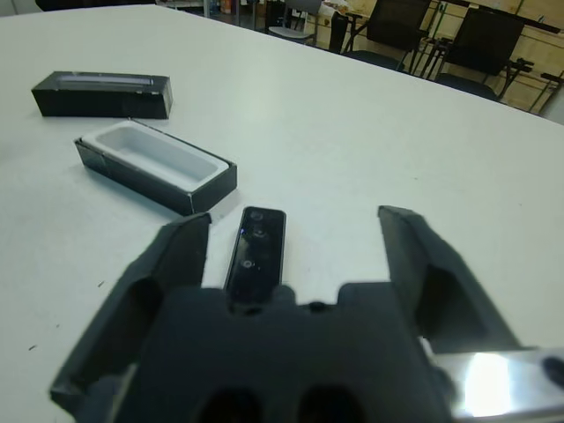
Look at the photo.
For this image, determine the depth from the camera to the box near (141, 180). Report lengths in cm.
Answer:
17.0
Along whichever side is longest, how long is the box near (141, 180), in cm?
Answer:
10.7
